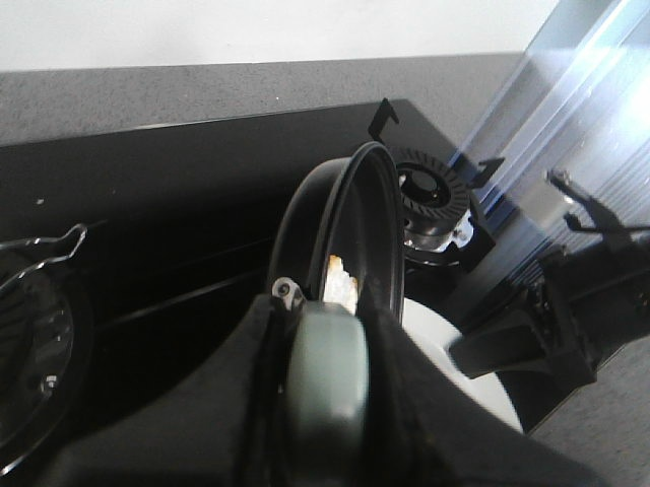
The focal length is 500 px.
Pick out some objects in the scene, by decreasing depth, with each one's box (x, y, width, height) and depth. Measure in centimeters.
1. black gas stove: [0, 100, 568, 385], 43.3 cm
2. white plate: [402, 299, 120, 133], 38.3 cm
3. food piece: [323, 255, 36, 60], 22.0 cm

